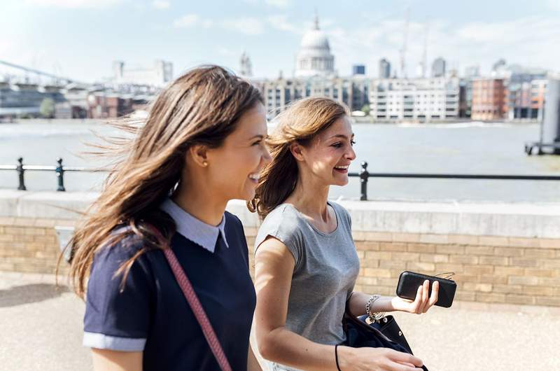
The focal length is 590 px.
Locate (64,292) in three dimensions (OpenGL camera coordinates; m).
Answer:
(-2.24, -1.11, -6.14)

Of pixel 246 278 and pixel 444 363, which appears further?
pixel 444 363

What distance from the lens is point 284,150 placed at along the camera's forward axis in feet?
7.57

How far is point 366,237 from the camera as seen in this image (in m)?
5.70

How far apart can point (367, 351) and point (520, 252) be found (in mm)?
4016

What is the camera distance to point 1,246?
264 inches

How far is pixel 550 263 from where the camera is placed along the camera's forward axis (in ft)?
17.4

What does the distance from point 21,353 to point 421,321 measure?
3395mm

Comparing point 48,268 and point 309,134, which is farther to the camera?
point 48,268

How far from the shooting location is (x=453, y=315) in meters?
5.44

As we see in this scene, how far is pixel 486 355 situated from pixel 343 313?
2.96 meters

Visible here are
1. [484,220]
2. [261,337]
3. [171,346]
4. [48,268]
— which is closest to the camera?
[171,346]

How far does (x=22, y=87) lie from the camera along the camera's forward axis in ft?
189

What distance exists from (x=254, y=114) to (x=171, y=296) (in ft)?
1.58

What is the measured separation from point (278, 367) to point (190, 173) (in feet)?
3.09

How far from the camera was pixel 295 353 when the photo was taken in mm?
1854

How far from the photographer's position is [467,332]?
509 centimetres

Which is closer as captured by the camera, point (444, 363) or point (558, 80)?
point (444, 363)

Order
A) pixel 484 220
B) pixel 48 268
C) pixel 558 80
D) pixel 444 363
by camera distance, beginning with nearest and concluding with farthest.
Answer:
pixel 444 363 < pixel 484 220 < pixel 48 268 < pixel 558 80

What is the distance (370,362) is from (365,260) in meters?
4.00

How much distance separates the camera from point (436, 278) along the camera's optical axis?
6.79 ft

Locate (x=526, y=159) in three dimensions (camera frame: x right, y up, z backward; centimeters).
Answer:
(2102, 218, -5031)

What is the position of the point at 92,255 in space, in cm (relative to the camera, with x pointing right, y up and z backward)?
(-42, -16, -133)
